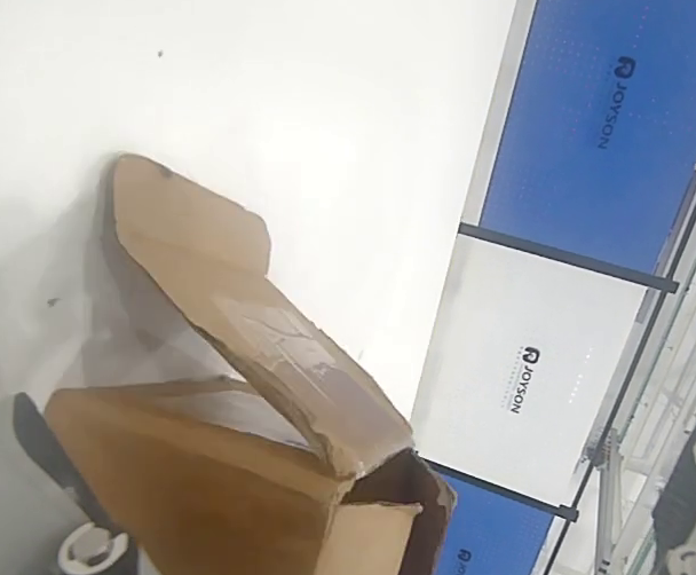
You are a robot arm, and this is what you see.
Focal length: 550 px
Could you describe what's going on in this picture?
An open brown box with its flap sticking out rests on a plain white surface. Behind it are blue and white panels printed with the word JOYSON, and some framework is visible at the right. The view is tilted, so the panels appear turned on their side.
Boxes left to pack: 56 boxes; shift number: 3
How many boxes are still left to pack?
56 boxes
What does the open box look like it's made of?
It looks like it's made of brown cardboard.
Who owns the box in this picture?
I can't tell from the photo who owns the box.
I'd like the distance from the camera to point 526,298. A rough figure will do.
10 feet
